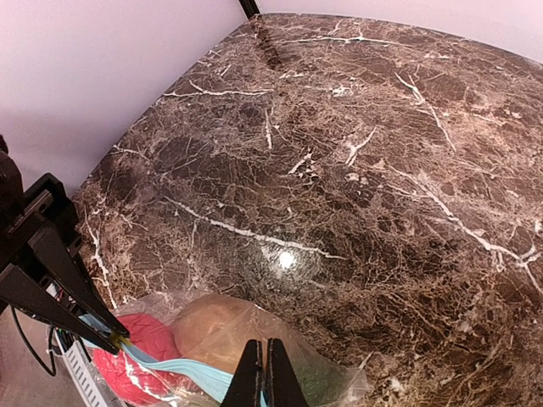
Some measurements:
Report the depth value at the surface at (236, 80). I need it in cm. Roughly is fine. 52cm from the camera.
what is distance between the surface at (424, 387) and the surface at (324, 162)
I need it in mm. My estimate is 271mm.
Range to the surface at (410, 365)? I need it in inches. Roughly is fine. I'd say 8in.
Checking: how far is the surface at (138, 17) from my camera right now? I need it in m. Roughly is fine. 0.52m, roughly.
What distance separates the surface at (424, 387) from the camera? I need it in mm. The camera is 190mm from the surface at (424, 387).
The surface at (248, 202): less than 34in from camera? Yes
